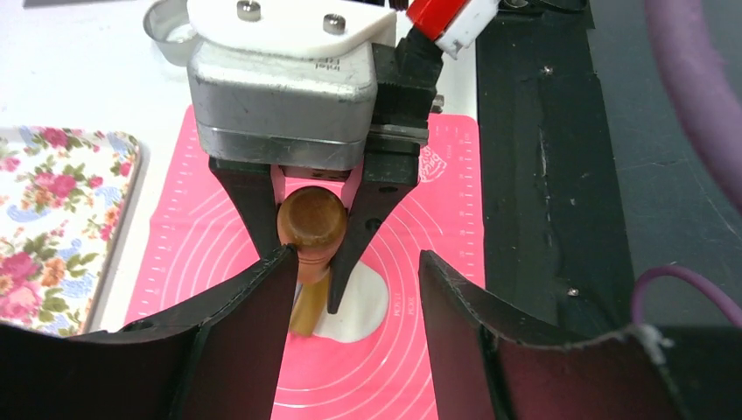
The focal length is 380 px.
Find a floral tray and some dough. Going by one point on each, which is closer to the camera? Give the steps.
Floral tray: at (68, 168), depth ≈ 36.3 cm
Dough: at (346, 327), depth ≈ 31.2 cm
Compare the depths: 31.2 < 36.3
Closer: dough
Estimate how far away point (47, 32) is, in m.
0.431
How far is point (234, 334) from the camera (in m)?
0.084
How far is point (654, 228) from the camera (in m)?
0.344
